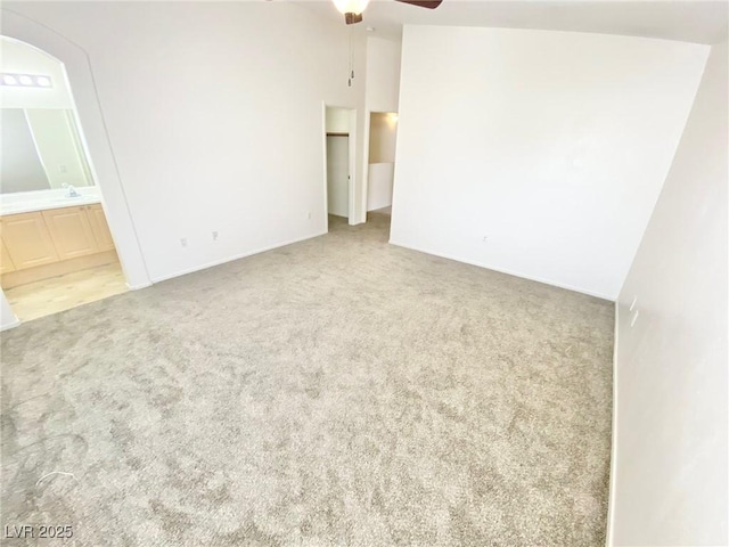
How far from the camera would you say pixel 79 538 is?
1455 mm

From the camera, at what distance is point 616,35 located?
317 centimetres

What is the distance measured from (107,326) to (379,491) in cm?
295

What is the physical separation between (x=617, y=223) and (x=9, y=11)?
6025mm

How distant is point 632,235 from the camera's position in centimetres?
357

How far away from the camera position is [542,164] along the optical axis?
12.7 ft

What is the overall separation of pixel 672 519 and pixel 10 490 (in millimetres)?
2931

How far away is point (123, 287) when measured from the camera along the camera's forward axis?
148 inches

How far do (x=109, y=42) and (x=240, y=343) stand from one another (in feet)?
10.3

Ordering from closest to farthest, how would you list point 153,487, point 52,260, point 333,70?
point 153,487, point 52,260, point 333,70

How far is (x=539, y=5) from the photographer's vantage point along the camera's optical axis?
2.66m

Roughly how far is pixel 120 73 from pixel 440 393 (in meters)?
4.23

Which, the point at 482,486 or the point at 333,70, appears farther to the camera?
the point at 333,70

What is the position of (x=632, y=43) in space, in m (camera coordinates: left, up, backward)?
(-2.67, 2.28, -3.12)

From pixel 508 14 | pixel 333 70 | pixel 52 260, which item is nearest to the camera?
pixel 508 14

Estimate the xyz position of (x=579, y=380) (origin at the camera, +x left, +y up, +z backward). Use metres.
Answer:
(-1.72, -0.86, -2.52)

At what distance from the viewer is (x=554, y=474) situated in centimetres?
179

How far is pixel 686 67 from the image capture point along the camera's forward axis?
2.98 metres

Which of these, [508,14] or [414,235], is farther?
[414,235]

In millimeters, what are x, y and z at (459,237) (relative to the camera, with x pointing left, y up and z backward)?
(-1450, 547, -4785)

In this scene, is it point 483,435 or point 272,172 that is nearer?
point 483,435

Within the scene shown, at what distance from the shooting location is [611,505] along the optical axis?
5.27 feet

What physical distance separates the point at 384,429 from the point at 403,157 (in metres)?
4.05
